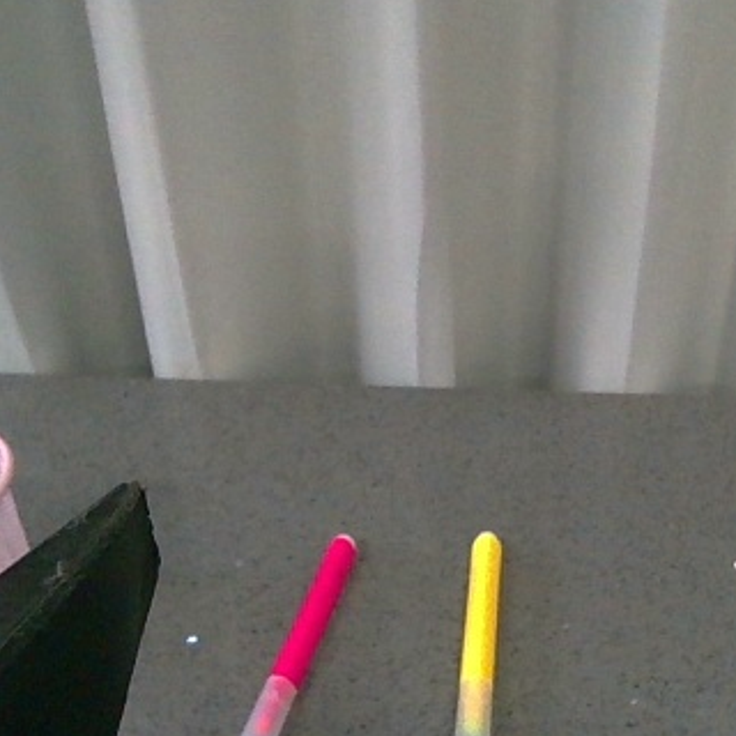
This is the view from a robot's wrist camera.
The side offset from the fingertips to the pink pen located at (263, 730) works out to 8.6 cm left.
